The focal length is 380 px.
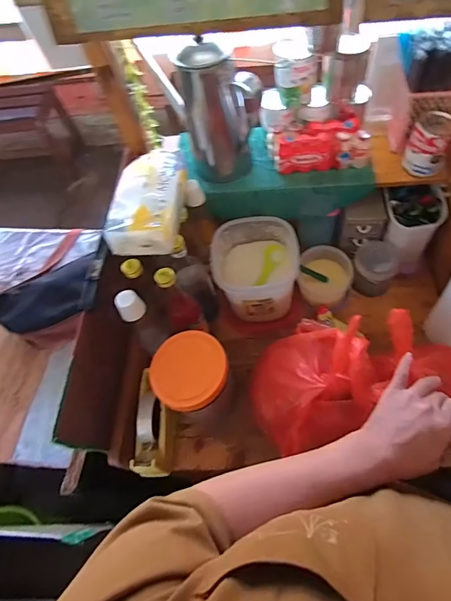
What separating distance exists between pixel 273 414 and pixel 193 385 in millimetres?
138

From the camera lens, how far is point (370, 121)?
78.3 cm

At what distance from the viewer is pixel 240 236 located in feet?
2.654

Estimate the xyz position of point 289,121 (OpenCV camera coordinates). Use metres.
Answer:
(0.130, -0.364, 0.716)

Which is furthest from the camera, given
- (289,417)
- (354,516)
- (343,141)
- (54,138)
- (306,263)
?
(54,138)

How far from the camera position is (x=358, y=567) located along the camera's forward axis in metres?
0.278

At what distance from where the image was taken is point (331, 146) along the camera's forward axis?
704 millimetres

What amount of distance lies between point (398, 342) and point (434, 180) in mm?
373

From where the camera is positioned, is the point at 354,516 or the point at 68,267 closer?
the point at 354,516

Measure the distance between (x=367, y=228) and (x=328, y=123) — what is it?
0.787ft

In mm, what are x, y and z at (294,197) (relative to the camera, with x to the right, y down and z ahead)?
(148, -220, 767)

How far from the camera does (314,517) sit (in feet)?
1.109

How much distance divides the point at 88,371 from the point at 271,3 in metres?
0.575

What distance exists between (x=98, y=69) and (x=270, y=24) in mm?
335

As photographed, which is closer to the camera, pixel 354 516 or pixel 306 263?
pixel 354 516

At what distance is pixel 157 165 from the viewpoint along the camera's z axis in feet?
2.133

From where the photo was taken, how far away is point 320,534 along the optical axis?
30.9 centimetres

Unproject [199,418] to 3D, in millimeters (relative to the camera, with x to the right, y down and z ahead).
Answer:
(-43, 221, 798)

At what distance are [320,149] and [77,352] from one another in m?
0.558

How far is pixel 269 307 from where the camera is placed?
31.47 inches

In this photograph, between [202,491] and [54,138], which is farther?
[54,138]

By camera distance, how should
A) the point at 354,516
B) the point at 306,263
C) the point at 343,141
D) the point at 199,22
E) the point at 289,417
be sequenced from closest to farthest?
the point at 354,516 < the point at 199,22 < the point at 289,417 < the point at 343,141 < the point at 306,263

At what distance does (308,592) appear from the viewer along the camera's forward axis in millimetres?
260
